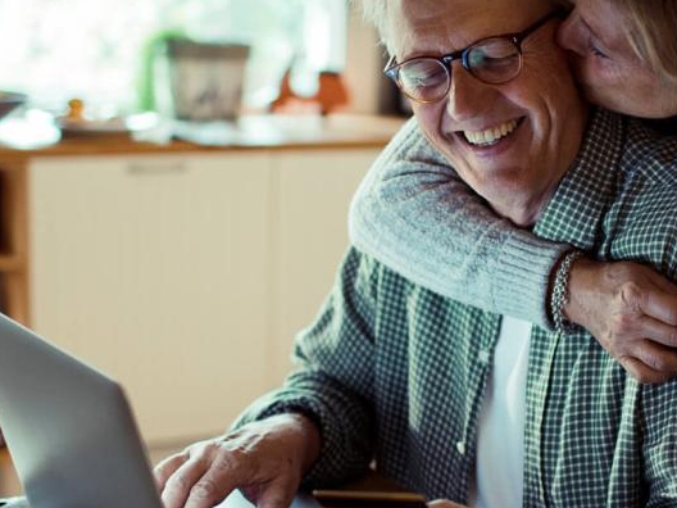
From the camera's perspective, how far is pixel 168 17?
448 centimetres

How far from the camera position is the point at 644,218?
59.0 inches

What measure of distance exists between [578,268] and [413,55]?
28cm

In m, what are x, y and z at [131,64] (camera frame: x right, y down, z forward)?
(-0.60, -0.55, 4.48)

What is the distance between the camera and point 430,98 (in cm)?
154

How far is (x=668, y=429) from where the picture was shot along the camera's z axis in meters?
1.41

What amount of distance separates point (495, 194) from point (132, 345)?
2.40 metres

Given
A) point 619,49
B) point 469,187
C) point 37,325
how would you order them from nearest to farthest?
point 619,49 → point 469,187 → point 37,325

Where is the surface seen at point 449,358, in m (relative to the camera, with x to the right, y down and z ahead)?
(0.13, 0.12, 1.71)

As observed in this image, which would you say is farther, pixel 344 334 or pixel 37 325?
pixel 37 325

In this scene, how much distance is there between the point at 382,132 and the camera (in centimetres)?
419

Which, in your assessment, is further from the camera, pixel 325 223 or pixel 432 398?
pixel 325 223

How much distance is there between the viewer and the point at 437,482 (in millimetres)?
1707

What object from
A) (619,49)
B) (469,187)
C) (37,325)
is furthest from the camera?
(37,325)

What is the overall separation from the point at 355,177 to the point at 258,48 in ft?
2.49

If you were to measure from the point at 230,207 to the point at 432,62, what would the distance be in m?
2.45

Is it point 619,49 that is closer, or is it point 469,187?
point 619,49

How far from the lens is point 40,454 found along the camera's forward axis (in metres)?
1.42

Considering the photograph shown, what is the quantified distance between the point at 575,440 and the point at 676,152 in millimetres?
316

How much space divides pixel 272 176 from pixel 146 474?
2.82 metres

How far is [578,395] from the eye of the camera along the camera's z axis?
59.7 inches

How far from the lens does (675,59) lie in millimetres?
1379

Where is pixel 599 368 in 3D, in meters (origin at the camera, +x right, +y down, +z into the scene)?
(0.26, 0.12, 1.50)
